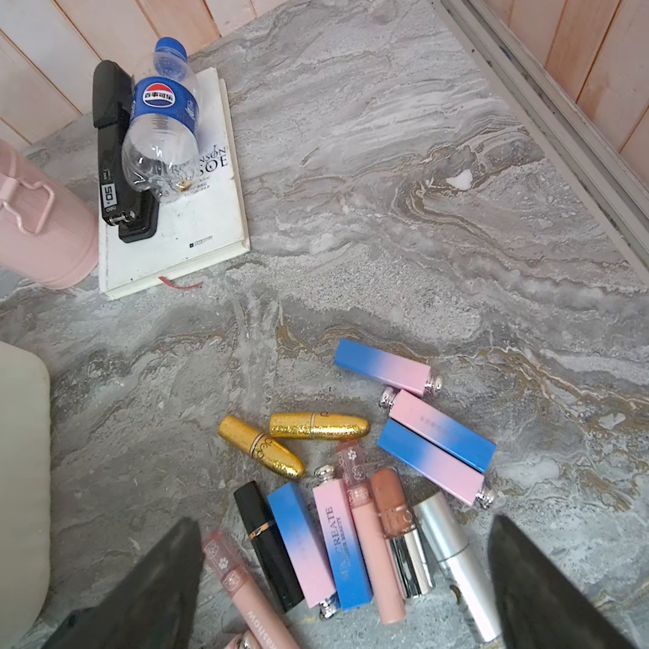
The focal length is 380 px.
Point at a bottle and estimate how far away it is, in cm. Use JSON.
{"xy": [160, 153], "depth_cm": 32.2}
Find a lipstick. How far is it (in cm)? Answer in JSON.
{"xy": [257, 517], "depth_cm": 26.5}
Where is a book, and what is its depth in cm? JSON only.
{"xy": [201, 237], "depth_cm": 35.0}
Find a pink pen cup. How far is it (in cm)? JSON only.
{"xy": [22, 223], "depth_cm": 31.8}
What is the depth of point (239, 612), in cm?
26.7
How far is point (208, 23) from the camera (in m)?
0.46
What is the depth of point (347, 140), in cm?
37.1
